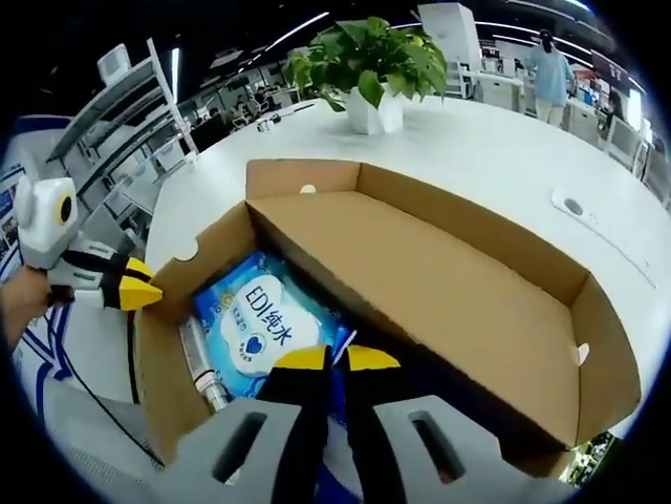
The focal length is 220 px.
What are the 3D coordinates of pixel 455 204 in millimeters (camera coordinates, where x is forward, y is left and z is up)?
(189, -115, 42)

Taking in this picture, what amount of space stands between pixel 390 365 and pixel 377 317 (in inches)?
0.90

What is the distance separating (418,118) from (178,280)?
2.156ft

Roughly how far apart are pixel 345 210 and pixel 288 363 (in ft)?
0.49

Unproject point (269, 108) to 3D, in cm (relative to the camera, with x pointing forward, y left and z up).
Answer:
(454.3, 165.7, 347.1)

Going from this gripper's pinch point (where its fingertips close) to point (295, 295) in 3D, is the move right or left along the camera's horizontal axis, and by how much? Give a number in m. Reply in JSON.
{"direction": "left", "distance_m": 0.044}

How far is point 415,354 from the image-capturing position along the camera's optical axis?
83 millimetres

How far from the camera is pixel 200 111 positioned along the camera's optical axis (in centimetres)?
429.3

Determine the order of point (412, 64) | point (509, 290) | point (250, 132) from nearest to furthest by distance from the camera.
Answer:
point (509, 290)
point (412, 64)
point (250, 132)

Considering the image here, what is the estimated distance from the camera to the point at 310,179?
238 mm

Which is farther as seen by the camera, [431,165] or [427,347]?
[431,165]

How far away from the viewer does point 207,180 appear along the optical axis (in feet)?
2.02

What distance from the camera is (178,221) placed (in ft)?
1.52

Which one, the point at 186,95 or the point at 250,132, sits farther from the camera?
the point at 186,95

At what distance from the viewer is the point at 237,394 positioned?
12.3cm

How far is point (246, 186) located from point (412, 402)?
20.8 centimetres

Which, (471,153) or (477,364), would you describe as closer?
(477,364)

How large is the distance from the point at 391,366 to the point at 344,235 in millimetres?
93

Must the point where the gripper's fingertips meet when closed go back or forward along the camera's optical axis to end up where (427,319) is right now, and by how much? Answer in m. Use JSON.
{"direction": "back", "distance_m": 0.040}

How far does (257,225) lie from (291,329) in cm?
10.5

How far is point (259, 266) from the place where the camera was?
0.685 ft

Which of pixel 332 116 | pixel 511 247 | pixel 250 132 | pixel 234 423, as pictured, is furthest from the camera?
pixel 250 132

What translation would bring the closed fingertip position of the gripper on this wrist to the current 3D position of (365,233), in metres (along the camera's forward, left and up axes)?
(0.034, -0.010, 0.066)

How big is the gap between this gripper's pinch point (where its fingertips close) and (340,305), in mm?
23

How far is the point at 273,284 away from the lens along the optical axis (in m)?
0.19

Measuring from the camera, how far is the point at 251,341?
0.493 ft

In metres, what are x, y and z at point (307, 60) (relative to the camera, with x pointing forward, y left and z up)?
(0.356, 0.064, 0.416)
